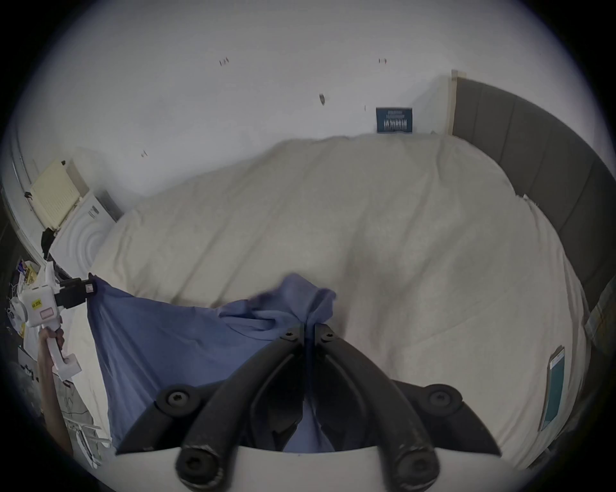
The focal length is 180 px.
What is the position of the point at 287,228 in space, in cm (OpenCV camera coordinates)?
(-3.7, -3.2, 33.0)

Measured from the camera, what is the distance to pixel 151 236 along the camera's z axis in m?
0.420

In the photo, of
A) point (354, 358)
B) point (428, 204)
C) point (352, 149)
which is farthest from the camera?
point (352, 149)

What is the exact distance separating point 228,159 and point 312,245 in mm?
725

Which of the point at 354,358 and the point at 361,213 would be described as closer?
the point at 354,358

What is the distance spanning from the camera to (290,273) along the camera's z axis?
0.271 meters

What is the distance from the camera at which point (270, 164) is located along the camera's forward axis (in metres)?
0.525

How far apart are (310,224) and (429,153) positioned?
0.453 metres

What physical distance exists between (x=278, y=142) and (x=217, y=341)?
2.531 ft

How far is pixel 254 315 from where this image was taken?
0.207 m

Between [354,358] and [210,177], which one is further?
[210,177]

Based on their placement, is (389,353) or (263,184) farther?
(263,184)

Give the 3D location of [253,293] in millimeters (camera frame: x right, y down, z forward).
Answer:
(-82, 71, 260)

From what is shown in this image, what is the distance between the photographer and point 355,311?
217 millimetres

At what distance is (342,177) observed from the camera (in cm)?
41.1

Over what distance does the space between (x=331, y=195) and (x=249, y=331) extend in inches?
11.73

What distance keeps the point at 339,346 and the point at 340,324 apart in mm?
141

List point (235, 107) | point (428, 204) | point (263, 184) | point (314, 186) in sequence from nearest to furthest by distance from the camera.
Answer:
point (428, 204), point (314, 186), point (263, 184), point (235, 107)

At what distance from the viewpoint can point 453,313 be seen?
18.2 cm

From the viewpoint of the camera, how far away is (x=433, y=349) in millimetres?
164

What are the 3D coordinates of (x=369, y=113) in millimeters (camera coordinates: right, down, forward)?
(259, -561, 608)

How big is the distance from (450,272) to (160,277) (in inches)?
21.33

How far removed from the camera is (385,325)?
7.76 inches
